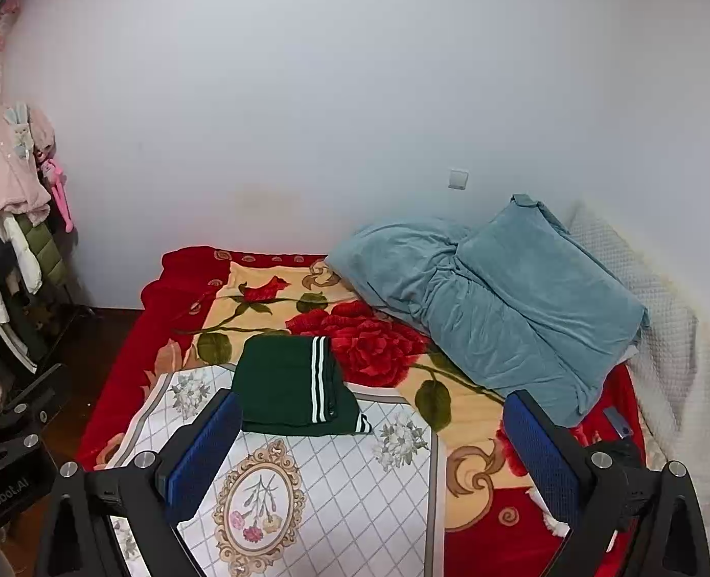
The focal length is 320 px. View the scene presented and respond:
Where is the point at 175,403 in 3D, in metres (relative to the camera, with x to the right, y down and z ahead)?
(-0.515, 0.319, 0.745)

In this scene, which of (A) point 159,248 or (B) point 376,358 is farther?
(A) point 159,248

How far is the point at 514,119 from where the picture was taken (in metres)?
1.03

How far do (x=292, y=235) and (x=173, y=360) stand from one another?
2.408 feet

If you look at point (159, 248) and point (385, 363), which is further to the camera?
point (159, 248)

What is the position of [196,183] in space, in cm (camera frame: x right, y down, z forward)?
(-67.7, -44.8, 116.8)

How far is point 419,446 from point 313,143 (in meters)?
1.09

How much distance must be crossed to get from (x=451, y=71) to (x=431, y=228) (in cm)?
63.0

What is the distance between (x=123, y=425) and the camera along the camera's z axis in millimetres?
642

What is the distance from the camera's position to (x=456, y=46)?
2.862 feet

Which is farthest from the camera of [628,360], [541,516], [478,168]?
[478,168]

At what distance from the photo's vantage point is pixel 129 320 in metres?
1.54

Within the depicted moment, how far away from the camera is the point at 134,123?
0.95 m

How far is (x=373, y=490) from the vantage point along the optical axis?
0.62 meters

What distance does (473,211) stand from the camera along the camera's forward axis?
50.94 inches

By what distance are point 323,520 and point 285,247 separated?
110.8 cm

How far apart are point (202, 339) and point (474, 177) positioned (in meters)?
1.22

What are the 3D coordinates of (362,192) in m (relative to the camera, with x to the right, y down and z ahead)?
(0.027, -0.393, 1.246)

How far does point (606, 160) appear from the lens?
108.3 cm

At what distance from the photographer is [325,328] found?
1.05 metres

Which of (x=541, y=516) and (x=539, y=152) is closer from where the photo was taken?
(x=541, y=516)

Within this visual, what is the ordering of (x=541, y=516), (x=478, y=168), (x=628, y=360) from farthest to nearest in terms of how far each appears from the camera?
1. (x=478, y=168)
2. (x=628, y=360)
3. (x=541, y=516)

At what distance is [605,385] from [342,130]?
1.36 meters
